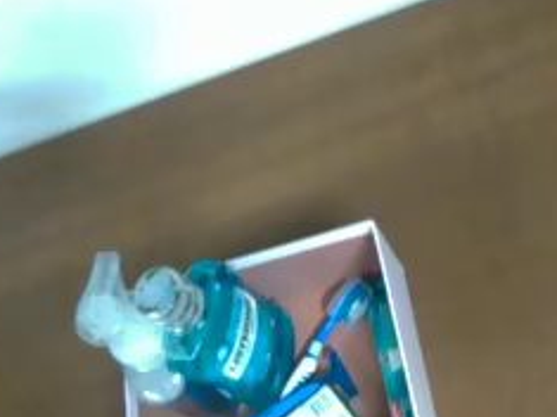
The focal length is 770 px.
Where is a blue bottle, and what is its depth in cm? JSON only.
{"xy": [226, 325], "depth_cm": 48.8}
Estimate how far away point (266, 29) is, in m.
0.687
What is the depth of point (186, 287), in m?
0.448
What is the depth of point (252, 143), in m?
0.686
